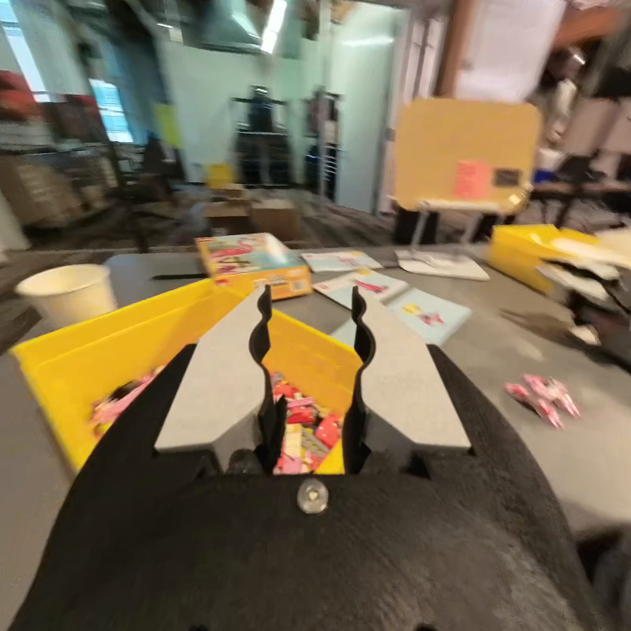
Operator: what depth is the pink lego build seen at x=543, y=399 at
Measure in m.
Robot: 0.342 m
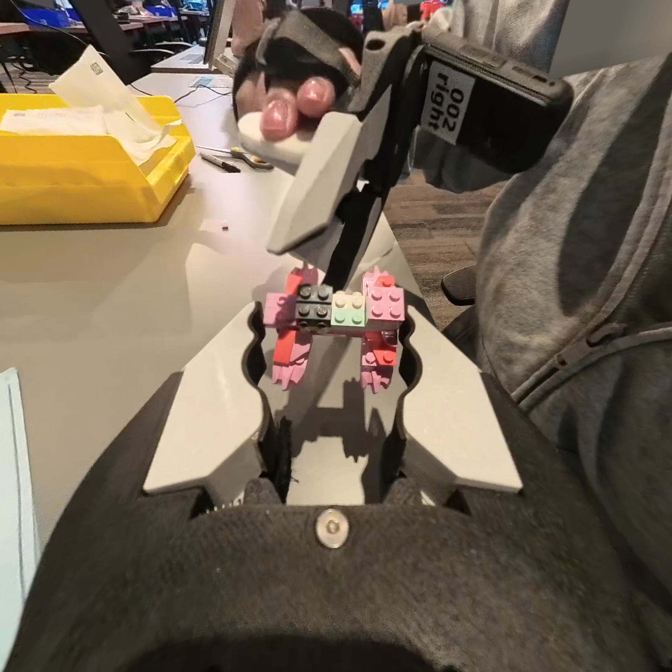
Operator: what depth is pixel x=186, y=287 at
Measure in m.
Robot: 0.297 m
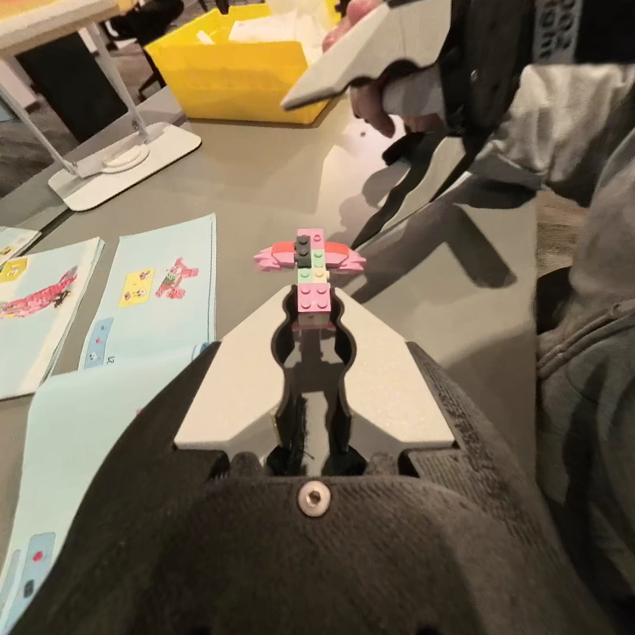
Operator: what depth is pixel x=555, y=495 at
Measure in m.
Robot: 0.166 m
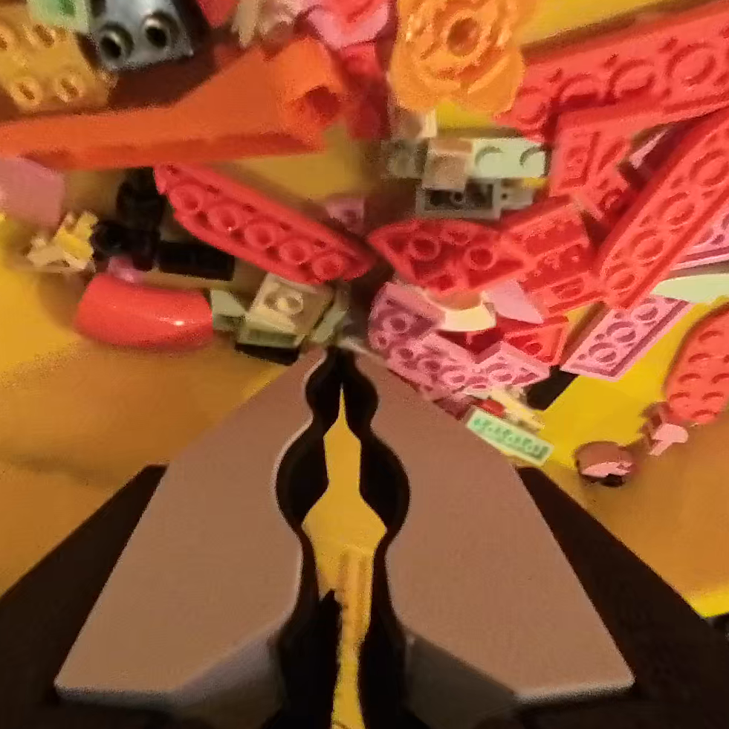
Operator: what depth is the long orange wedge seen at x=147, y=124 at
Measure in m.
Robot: 0.099 m
